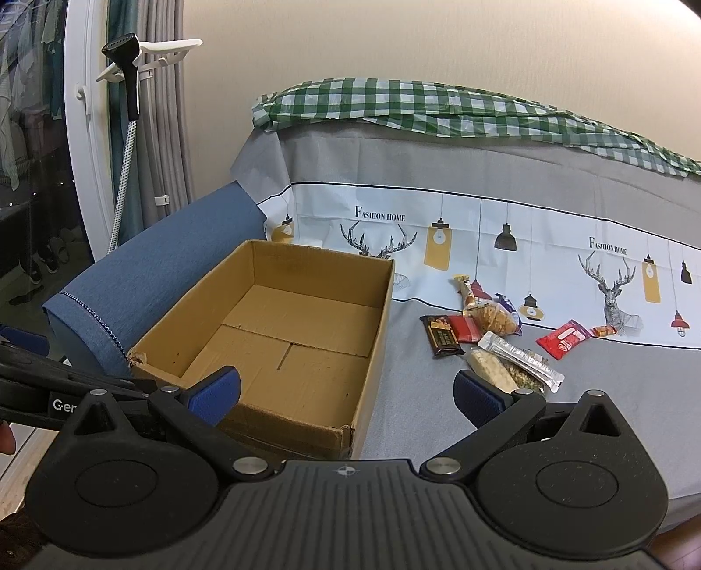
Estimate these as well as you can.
As for the spot at pixel (191,261) and the spot at pixel (435,101), the farther away is the spot at pixel (435,101).
Comparing how far the garment steamer pole near (130,140) and the red packet near (568,338) are from the camera, the nearer is the red packet.
The segment joining the green checked cloth near (438,110) and the garment steamer pole near (130,140) has a length of 81 cm.
The distance between the lens and the puffed-snack bag near (497,319) is 56 cm.
The distance separating the red packet near (568,338) and the puffed-snack bag near (497,319) is roughly 17 cm.
